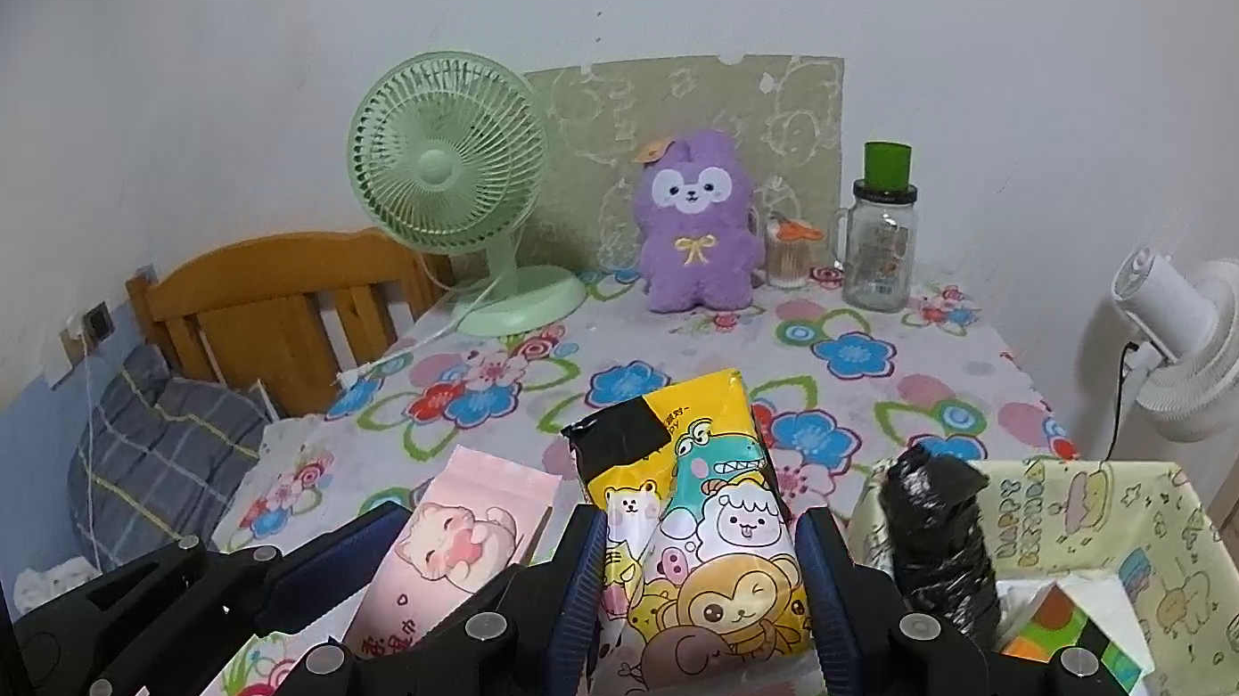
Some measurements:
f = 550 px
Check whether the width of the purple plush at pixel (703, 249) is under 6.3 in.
Yep.
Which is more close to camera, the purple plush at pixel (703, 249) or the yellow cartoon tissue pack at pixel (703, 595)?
Going with the yellow cartoon tissue pack.
